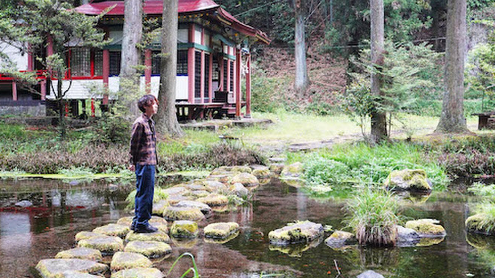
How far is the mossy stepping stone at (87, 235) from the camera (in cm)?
464.1
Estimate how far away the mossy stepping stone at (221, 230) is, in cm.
485.5
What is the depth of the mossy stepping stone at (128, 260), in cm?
382.0
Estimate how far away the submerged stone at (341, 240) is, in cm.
459.8
